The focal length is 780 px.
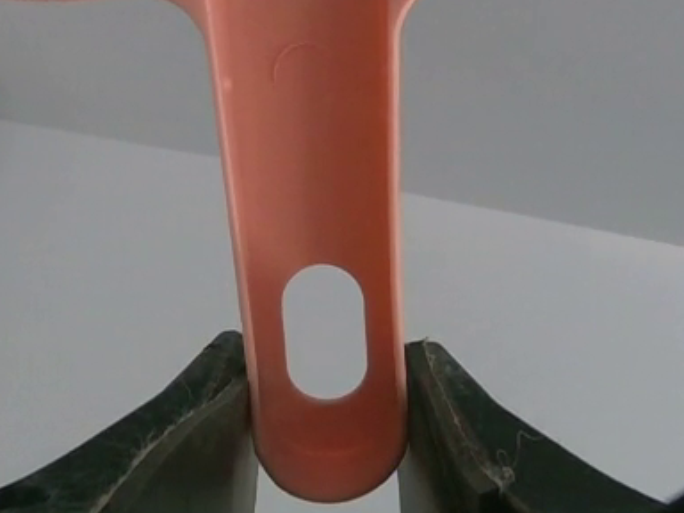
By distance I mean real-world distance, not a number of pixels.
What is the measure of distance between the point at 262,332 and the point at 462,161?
1.488ft

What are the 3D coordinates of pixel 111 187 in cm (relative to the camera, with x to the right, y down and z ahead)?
(-18.9, -5.6, 63.1)

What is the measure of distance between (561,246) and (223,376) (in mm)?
539

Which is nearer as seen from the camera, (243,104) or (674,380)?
(243,104)

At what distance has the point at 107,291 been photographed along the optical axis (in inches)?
23.53

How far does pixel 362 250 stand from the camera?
121 millimetres

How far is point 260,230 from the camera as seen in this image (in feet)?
0.396

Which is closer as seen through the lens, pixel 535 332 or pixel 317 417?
pixel 317 417

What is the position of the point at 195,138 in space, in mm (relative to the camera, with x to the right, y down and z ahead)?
(-117, -95, 616)

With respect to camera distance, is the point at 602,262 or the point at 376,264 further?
the point at 602,262

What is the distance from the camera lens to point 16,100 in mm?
613

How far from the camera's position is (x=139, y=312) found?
1.943 feet

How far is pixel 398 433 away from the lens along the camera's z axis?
12.1 cm

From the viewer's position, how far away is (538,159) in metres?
0.541

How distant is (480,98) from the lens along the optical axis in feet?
1.600

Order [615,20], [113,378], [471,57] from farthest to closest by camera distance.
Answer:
[113,378]
[471,57]
[615,20]

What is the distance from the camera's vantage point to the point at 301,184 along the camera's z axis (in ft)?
0.390

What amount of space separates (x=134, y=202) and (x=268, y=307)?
1.741 feet

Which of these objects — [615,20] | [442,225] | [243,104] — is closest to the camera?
[243,104]

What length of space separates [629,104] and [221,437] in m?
0.433

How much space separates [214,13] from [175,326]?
49.4 cm

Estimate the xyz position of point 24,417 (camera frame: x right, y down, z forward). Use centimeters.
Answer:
(-23.0, 11.6, 56.0)

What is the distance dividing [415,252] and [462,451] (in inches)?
20.74
